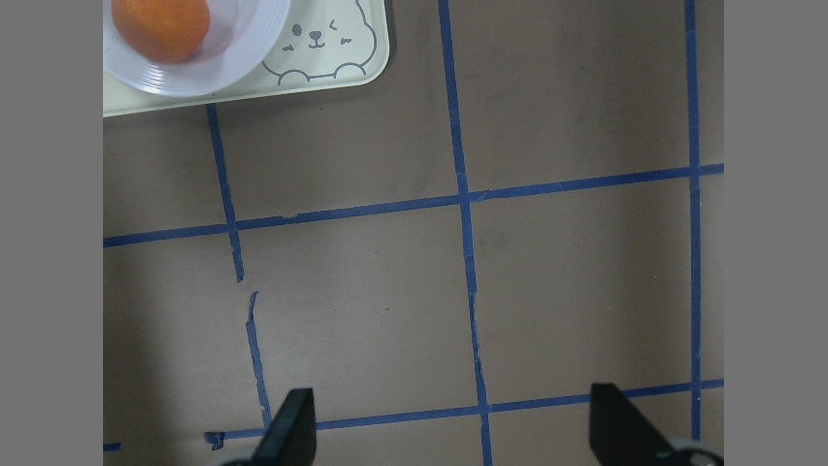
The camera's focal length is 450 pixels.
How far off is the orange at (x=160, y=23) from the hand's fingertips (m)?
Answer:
0.401
